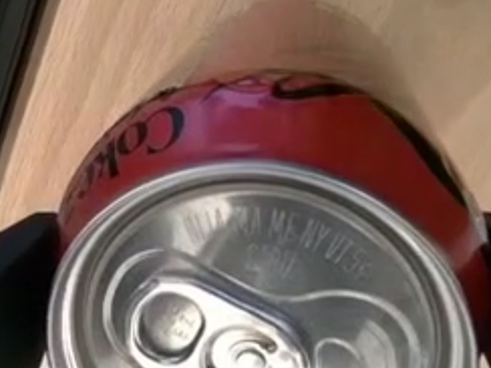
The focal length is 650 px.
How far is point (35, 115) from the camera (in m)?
0.21
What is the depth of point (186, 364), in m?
0.08
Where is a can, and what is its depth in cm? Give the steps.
Pixel: (270, 302)
Edges: (65, 248), (481, 248)
Span in pixels = 481 − 65 = 416 px
Real span ≈ 5.4 cm
Depth = focal length × real span ÷ span in pixels = 650 × 5.4 ÷ 416 = 8.4 cm
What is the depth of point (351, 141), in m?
0.08
